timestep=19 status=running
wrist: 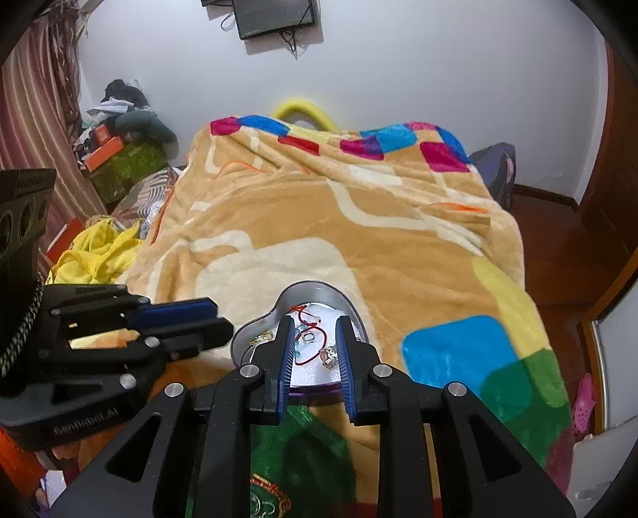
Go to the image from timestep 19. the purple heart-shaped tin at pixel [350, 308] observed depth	18.1 cm
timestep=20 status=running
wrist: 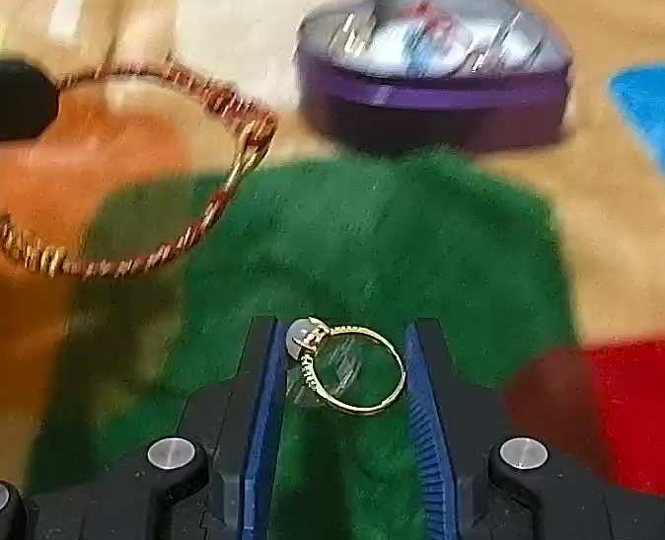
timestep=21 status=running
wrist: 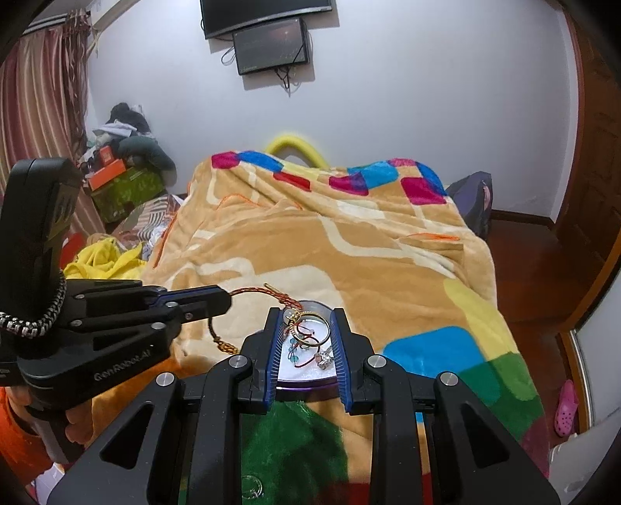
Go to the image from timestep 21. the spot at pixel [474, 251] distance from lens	38.0 cm
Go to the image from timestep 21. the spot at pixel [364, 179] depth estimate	65.6 cm
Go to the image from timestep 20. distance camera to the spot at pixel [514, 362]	15.9 cm
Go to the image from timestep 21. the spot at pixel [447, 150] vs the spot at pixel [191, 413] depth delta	104.1 cm
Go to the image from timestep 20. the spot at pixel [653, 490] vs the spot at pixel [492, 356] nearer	The spot at pixel [653, 490]
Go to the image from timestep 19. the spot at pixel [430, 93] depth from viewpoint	91.4 cm
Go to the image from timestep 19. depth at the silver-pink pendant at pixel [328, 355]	16.2 cm
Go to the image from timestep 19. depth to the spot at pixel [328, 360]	15.9 cm
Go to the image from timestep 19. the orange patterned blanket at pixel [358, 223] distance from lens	27.3 cm
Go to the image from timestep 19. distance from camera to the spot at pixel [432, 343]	17.4 cm
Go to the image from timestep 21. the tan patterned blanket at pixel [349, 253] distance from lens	31.8 cm
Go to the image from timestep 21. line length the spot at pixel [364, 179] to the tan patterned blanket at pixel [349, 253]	41.9 cm
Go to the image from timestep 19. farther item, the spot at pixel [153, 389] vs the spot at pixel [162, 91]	The spot at pixel [162, 91]
